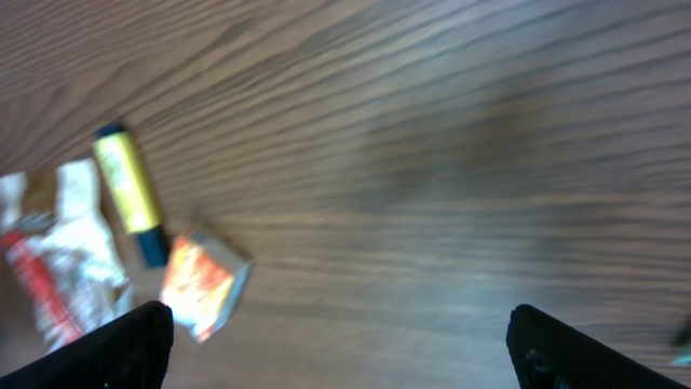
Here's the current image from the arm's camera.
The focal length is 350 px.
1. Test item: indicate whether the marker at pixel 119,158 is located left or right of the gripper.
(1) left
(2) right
(1)
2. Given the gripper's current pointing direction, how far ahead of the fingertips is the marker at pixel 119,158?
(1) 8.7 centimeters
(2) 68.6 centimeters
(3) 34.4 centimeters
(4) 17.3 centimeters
(4)
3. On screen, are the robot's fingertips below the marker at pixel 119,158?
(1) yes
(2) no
(1)
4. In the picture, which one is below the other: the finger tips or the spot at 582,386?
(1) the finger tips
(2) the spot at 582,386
(2)
